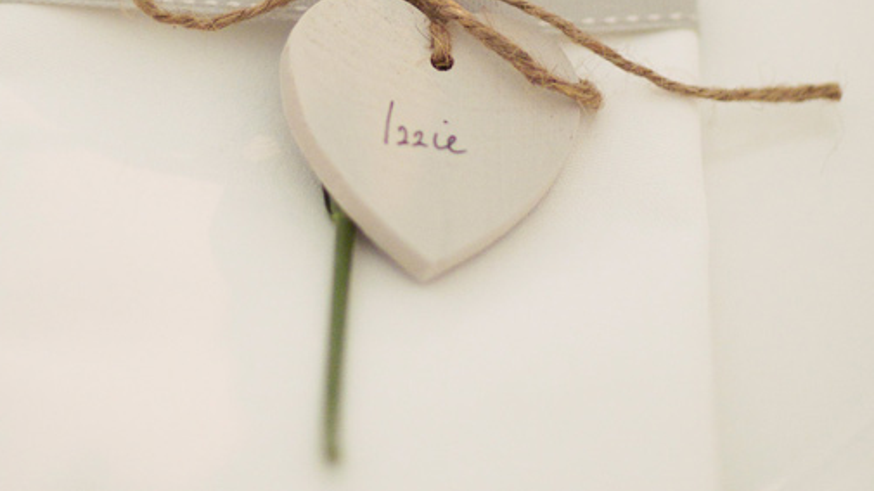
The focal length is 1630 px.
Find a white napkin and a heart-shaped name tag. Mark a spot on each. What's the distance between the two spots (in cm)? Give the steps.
White napkin: at (187, 128), depth ≈ 29.8 cm
Heart-shaped name tag: at (421, 127), depth ≈ 29.0 cm
Gap across the image ≈ 4.2 cm
Depth gap = 29.8 - 29.0 = 0.8 cm
Total distance = sqrt(gap across the image^2 + depth gap^2) = sqrt(4.2^2 + 0.8^2) = 4.3 cm
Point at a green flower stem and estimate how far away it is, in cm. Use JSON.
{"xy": [343, 223], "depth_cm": 28.8}
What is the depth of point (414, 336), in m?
0.281
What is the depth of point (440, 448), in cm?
27.1
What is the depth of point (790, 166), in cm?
31.4
